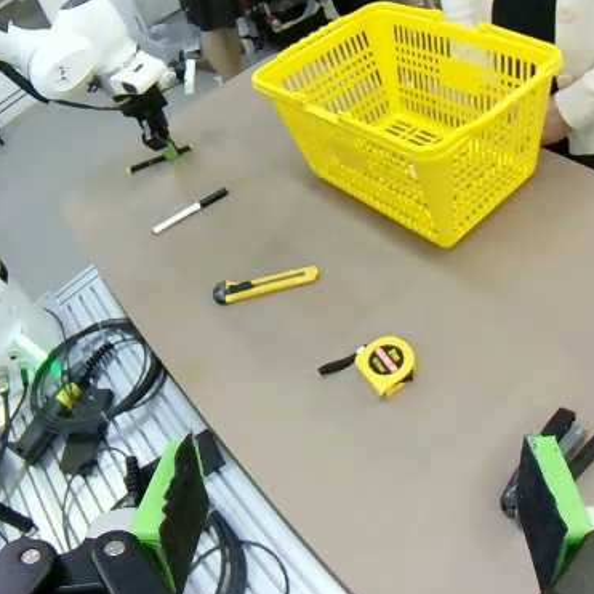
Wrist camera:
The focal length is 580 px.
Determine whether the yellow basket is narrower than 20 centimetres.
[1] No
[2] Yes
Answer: 1
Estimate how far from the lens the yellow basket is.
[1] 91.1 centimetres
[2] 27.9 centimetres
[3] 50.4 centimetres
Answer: 1
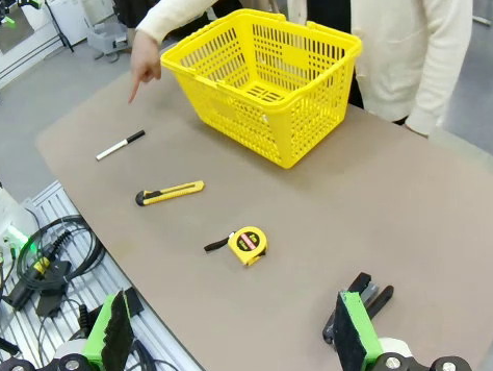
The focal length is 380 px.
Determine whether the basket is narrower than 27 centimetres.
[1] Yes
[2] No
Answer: 2
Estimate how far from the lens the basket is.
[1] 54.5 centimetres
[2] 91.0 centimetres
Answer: 2
